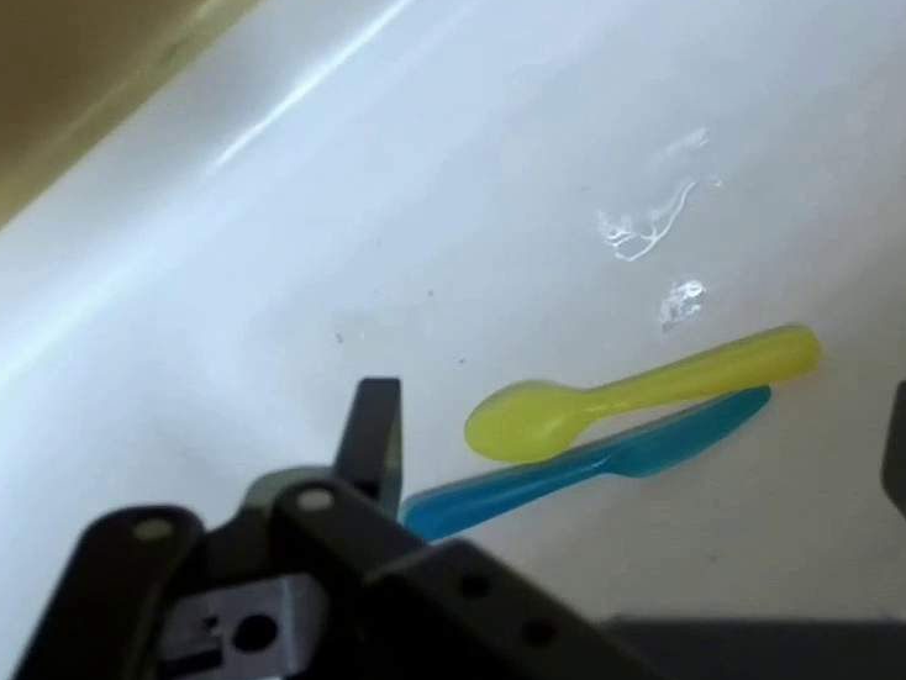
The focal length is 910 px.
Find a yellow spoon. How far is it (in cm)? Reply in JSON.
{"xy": [526, 423], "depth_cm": 39.2}
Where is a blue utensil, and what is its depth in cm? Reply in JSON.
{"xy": [636, 454], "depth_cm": 40.5}
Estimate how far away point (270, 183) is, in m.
0.34
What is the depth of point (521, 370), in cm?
38.5
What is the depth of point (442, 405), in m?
0.39
